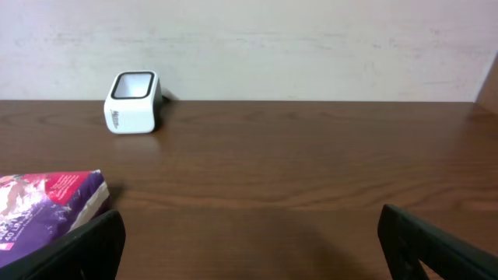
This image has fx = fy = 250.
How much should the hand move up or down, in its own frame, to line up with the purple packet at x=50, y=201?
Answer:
down by 8.9cm
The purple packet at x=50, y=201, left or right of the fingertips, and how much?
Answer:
left by 19.6cm
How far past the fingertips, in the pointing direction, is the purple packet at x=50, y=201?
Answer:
12.7cm
